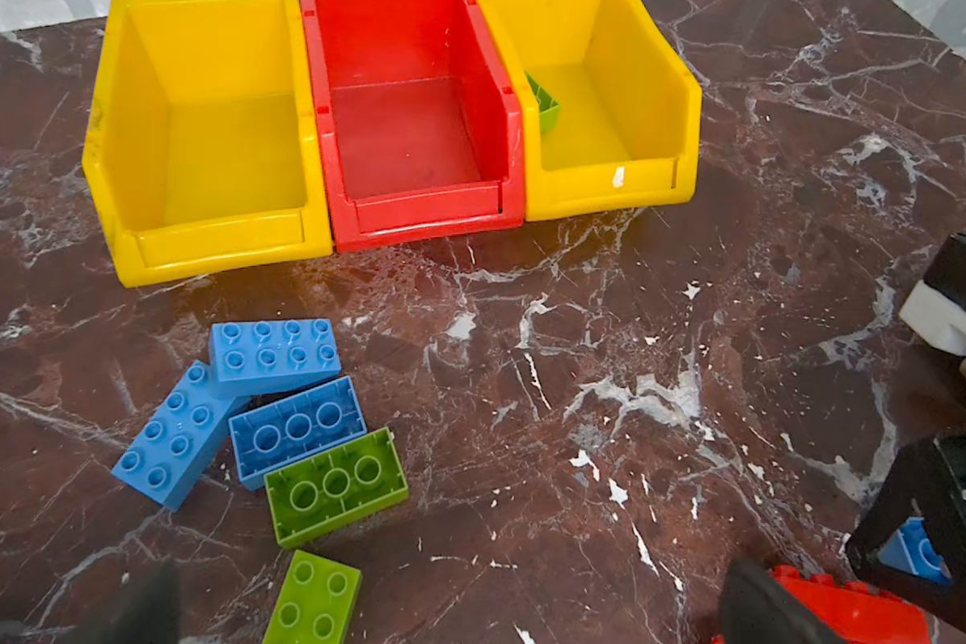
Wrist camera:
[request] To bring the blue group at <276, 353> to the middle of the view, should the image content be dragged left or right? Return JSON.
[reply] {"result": "right"}
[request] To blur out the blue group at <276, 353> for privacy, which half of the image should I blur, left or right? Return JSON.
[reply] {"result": "left"}
